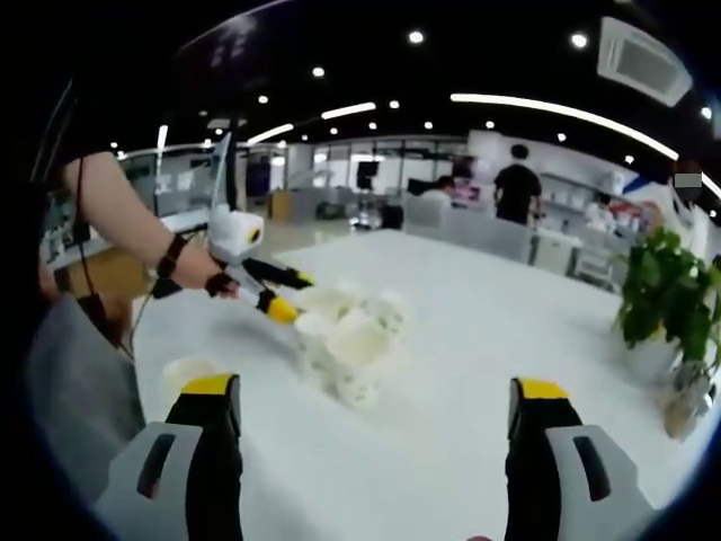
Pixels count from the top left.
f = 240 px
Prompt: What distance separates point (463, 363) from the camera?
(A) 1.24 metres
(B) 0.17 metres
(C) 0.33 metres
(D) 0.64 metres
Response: C

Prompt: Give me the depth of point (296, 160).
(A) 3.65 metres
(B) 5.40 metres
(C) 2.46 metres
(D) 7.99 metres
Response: B

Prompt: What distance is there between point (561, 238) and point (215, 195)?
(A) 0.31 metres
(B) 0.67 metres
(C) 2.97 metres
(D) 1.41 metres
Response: C

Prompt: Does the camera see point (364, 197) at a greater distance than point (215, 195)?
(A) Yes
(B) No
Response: A

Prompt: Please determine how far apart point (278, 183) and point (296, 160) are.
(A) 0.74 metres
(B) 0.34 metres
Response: A

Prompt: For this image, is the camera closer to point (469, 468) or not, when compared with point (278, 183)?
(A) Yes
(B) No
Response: A

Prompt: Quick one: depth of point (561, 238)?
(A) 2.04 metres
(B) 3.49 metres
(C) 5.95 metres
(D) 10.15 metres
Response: A

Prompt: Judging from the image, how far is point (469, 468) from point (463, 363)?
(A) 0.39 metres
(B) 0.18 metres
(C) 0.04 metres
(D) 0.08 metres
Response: B

